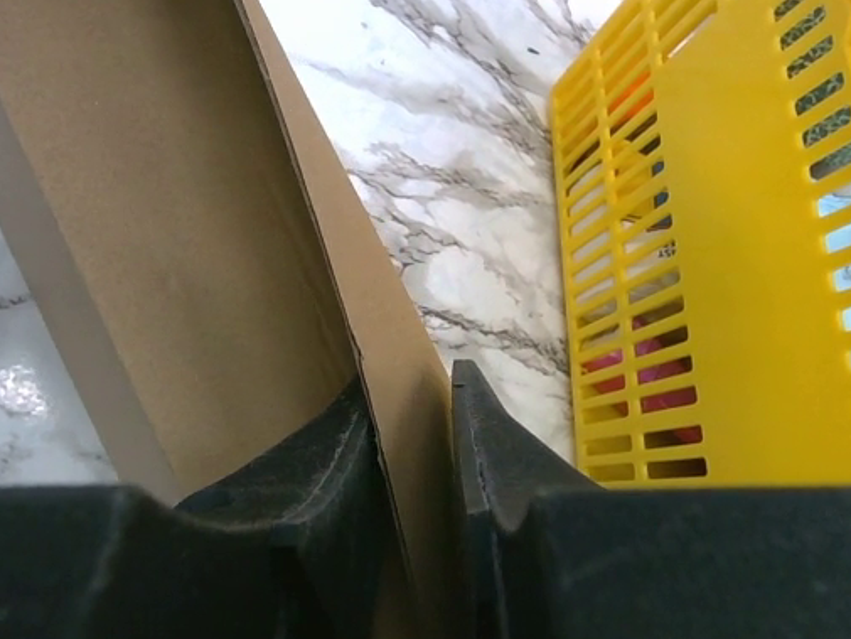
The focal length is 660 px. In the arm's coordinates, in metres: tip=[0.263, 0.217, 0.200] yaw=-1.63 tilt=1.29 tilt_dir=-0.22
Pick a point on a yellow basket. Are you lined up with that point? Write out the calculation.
Yellow basket: at (728, 273)
Where the gripper would land if lowered vertically: (241, 469)
Gap right in the image ≈ 0.178 m
Gap up in the image ≈ 0.078 m
Image right, in the arm's axes = (cos(yaw), sin(yaw)) = (cos(-1.63), sin(-1.63)) = (-0.059, -0.998)
Image up, in the arm's axes = (-sin(yaw), cos(yaw)) = (0.998, -0.059)
Move = gap right * image right + gap up * image up = 0.178 * (-0.059, -0.998) + 0.078 * (0.998, -0.059) = (0.067, -0.182) m
Target = tip + move = (0.263, 0.217) + (0.067, -0.182) = (0.330, 0.035) m
Length of the move = sqrt(0.067^2 + (-0.182)^2) = 0.194 m
Lined up (within 0.02 m)? 0.194 >= 0.02, so no
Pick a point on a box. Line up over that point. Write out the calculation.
Box: at (203, 260)
Where the gripper would land if lowered vertically: (241, 469)
Gap right in the image ≈ -0.047 m
Gap up in the image ≈ 0.028 m
Image right, in the arm's axes = (cos(yaw), sin(yaw)) = (cos(-1.63), sin(-1.63)) = (-0.059, -0.998)
Image up, in the arm's axes = (-sin(yaw), cos(yaw)) = (0.998, -0.059)
Move = gap right * image right + gap up * image up = -0.047 * (-0.059, -0.998) + 0.028 * (0.998, -0.059) = (0.031, 0.045) m
Target = tip + move = (0.263, 0.217) + (0.031, 0.045) = (0.294, 0.262) m
Length of the move = sqrt(0.031^2 + 0.045^2) = 0.055 m
Already lined up (within 0.02 m)? 0.055 >= 0.02, so no
